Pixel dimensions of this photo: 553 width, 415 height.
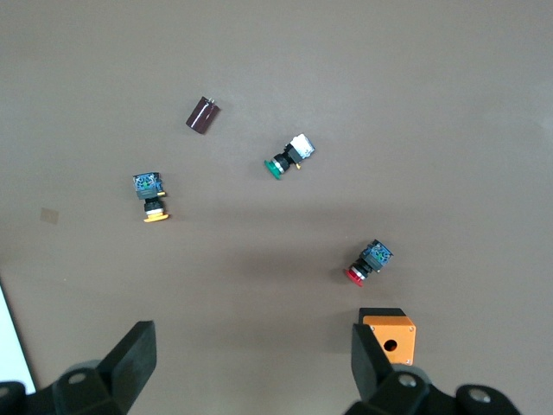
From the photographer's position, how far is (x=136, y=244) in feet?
1.89

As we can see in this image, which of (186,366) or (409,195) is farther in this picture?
(186,366)

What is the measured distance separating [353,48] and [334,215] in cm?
26.7

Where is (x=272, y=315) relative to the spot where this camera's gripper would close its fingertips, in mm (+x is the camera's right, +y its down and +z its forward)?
(0, 130, 432)

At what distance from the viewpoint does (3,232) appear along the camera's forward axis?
57.6 cm

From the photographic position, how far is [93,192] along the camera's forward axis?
56.3 cm

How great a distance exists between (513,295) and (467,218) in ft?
0.55

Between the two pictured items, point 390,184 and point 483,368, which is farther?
point 483,368

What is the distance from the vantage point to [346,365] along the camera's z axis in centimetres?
61.0

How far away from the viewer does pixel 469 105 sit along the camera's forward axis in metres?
0.53

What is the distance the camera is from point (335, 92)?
20.95 inches

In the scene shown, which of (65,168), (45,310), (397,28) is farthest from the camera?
(45,310)

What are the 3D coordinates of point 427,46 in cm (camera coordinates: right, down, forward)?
(23.3, -25.5, 51.9)

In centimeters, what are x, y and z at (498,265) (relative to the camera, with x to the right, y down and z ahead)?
(38.3, 9.9, 57.7)

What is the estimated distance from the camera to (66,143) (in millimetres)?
549

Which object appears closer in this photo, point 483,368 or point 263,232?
point 263,232

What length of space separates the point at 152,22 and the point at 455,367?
0.79 meters

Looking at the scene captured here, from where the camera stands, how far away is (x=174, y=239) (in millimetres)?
575

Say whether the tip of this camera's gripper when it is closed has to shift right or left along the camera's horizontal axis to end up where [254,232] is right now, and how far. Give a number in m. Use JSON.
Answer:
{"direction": "left", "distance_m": 0.030}

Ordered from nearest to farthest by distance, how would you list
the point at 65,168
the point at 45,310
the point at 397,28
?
the point at 397,28 → the point at 65,168 → the point at 45,310

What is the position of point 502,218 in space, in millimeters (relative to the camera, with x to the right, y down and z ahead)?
(380, 16, 563)

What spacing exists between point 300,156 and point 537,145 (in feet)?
1.29

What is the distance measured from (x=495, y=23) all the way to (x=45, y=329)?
3.020ft

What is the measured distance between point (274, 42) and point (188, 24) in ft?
0.45

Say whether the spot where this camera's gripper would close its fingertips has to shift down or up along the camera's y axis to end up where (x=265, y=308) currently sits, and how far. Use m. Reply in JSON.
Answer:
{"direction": "down", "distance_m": 0.117}

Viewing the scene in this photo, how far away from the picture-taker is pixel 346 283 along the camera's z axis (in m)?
0.58

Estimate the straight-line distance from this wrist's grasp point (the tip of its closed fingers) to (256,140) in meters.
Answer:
0.42
